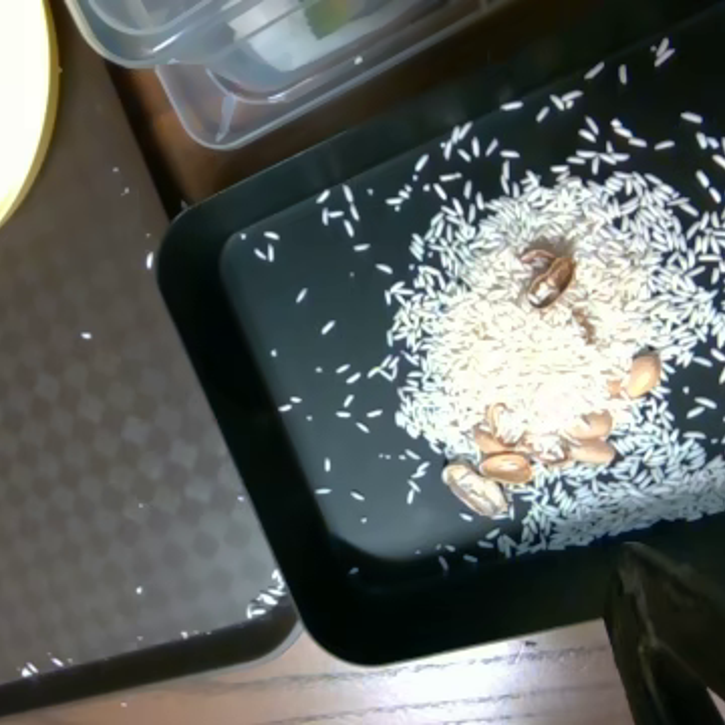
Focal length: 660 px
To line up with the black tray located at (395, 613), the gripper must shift right.
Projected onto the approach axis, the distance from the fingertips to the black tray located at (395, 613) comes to 13.3 cm.
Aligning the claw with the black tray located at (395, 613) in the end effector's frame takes 4.9 cm to the right and 13.9 cm down.
